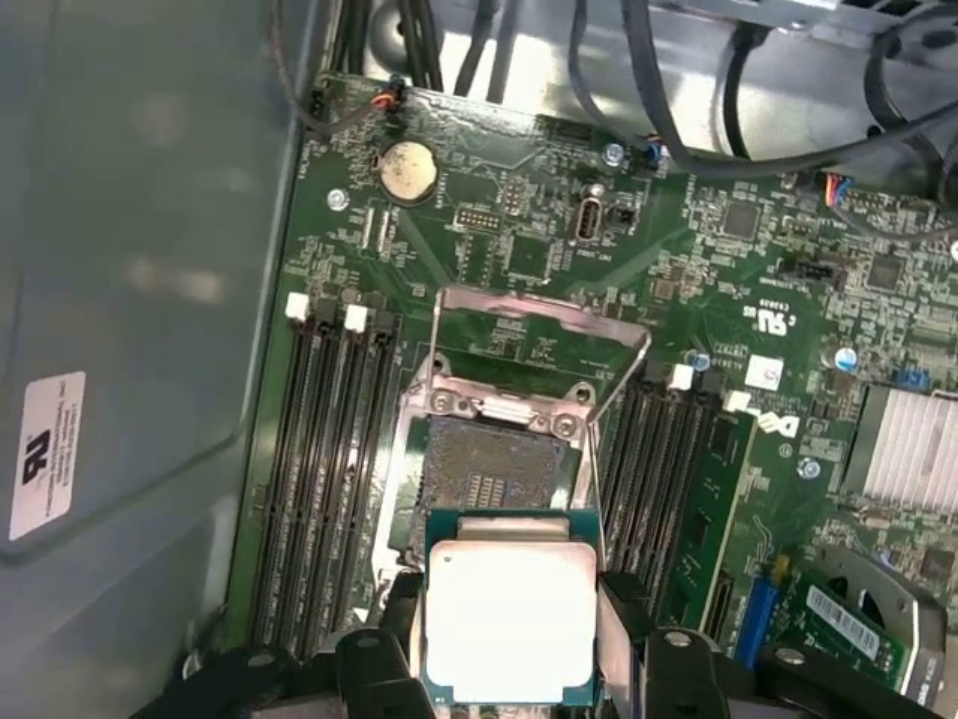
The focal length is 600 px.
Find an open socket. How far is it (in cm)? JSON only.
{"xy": [488, 466], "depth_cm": 22.5}
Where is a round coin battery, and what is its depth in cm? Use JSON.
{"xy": [404, 173], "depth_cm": 21.0}
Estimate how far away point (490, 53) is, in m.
0.226
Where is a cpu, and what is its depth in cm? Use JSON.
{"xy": [509, 616], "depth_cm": 15.0}
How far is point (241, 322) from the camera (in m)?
0.200
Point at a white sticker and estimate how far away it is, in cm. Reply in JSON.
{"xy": [44, 451], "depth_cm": 11.2}
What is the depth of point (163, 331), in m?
0.147
